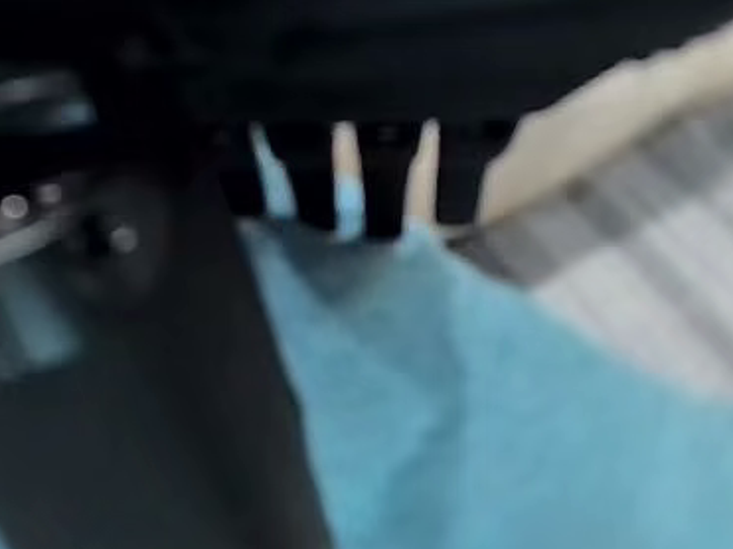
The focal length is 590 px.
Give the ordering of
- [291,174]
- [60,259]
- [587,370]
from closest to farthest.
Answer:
[60,259], [291,174], [587,370]

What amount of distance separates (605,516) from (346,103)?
0.387 ft

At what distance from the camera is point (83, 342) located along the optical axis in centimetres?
5.2

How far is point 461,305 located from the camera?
0.12m

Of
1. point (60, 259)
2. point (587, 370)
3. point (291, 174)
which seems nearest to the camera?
point (60, 259)

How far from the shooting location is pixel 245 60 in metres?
0.06

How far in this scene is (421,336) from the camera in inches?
4.54

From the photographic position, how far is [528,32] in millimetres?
56

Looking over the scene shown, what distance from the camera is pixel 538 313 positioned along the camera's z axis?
135 millimetres

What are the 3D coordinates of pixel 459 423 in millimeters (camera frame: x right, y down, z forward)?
(18, 29, 120)

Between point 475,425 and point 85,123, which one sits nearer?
point 85,123

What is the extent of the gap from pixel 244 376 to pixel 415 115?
36 millimetres

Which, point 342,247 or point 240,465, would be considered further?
point 342,247

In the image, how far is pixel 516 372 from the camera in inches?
4.96

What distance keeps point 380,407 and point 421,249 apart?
0.03 metres

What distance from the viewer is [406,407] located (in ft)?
0.38

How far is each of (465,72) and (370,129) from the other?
0.099 ft

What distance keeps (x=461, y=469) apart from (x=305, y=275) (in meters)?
0.05

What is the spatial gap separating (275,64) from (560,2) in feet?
0.09

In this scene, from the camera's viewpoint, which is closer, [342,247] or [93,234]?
[93,234]

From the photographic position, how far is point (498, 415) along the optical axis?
12.3cm

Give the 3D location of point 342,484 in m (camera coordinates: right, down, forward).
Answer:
(-0.004, 0.038, 0.112)

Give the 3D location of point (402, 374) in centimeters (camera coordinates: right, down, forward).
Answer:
(0.7, 1.9, 11.4)
